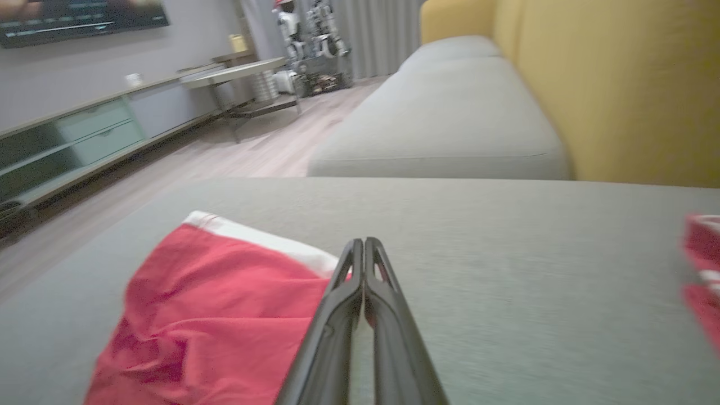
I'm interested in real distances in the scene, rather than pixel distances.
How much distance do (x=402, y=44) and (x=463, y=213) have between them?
362.6cm

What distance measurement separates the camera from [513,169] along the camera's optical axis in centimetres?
51.0

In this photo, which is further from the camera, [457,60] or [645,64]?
[457,60]

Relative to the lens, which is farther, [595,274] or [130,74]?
[130,74]

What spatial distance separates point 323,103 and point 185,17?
4.808 feet

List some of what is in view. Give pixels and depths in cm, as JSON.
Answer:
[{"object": "wall screen", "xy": [79, 20], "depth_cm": 172.8}]

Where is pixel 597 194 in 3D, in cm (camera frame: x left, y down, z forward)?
(-27.1, -3.5, 31.0)

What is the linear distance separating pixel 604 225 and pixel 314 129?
6.575 feet

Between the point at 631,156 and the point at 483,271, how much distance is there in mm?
383

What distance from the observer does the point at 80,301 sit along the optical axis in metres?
0.311

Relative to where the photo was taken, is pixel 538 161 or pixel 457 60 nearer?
pixel 538 161

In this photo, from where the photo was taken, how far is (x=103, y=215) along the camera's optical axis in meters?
1.441

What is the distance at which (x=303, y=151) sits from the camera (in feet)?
5.557

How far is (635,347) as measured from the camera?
0.166m

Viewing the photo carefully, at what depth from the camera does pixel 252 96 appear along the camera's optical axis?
10.888 feet

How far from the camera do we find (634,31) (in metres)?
0.354

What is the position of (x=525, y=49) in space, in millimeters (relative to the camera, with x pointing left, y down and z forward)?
(-650, -695, 1068)

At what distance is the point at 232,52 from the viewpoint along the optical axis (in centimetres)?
284.9
